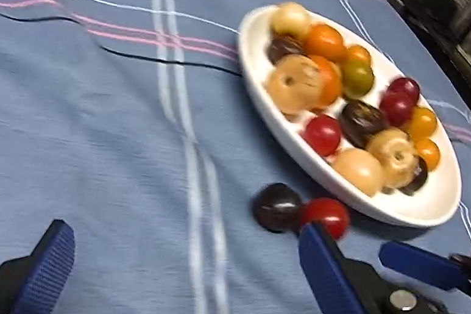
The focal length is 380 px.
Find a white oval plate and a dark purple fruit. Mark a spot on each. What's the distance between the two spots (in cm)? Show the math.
White oval plate: pixel (434, 205), depth ≈ 26.9 cm
Dark purple fruit: pixel (275, 207), depth ≈ 20.7 cm
Offset across the image ≈ 16.6 cm
Depth offset = 26.9 - 20.7 = 6.2 cm
Straight-line distance = √(offset across the image² + depth offset²) = √(16.6² + 6.2²) = 17.7 cm
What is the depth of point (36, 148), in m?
0.19
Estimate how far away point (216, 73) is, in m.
0.29
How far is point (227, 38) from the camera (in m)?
0.34
